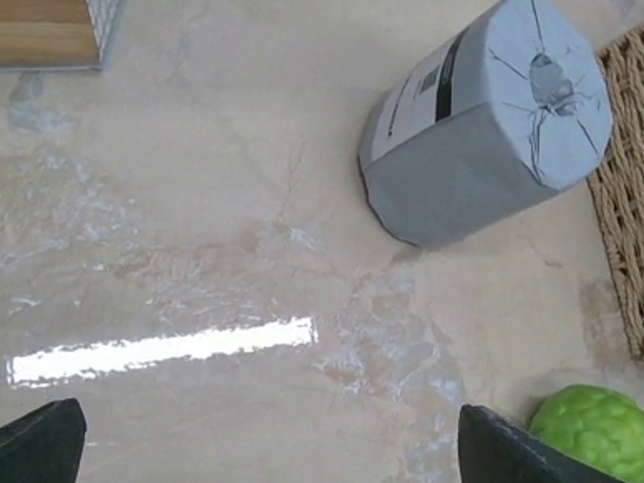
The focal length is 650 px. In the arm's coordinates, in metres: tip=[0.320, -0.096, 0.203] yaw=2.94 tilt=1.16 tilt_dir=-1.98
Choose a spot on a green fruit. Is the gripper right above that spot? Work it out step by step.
Green fruit: at (593, 424)
Where the gripper would land: (115, 452)
Offset right in the picture ≈ 0.270 m
Offset up in the picture ≈ 0.021 m
Picture right, in the arm's axes = (cos(yaw), sin(yaw)) = (cos(2.94), sin(2.94)) = (-0.980, 0.200)
Picture up, in the arm's axes = (-sin(yaw), cos(yaw)) = (-0.200, -0.980)
Move = offset right · picture right + offset up · picture up = 0.270 · (-0.980, 0.200) + 0.021 · (-0.200, -0.980) = (-0.269, 0.033) m
Target = tip + move = (0.320, -0.096) + (-0.269, 0.033) = (0.051, -0.063) m
Length of the move = √((-0.269)² + 0.033²) = 0.271 m
Lined up (within 0.02 m)? 0.271 ≥ 0.02, so no
